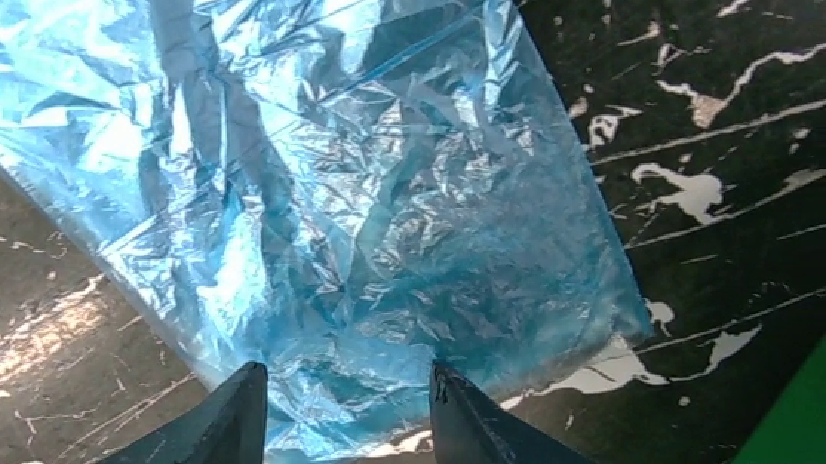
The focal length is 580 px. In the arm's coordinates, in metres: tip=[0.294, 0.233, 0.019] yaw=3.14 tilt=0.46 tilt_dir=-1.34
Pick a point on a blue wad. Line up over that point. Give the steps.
Blue wad: at (310, 146)
Going straight down, the gripper lands at: (352, 370)
Gap right in the image ≈ -0.009 m
Gap up in the image ≈ 0.058 m
Image right, in the arm's axes = (cos(yaw), sin(yaw)) = (cos(3.14), sin(3.14)) = (-1.000, 0.002)
Image up, in the arm's axes = (-sin(yaw), cos(yaw)) = (-0.002, -1.000)
Move = gap right · image right + gap up · image up = -0.009 · (-1.000, 0.002) + 0.058 · (-0.002, -1.000) = (0.009, -0.058) m
Target = tip + move = (0.294, 0.233) + (0.009, -0.058) = (0.303, 0.175) m
Length of the move = √(0.009² + (-0.058)²) = 0.059 m
Lined up to begin with (within 0.02 m)? 0.059 ≥ 0.02, so no
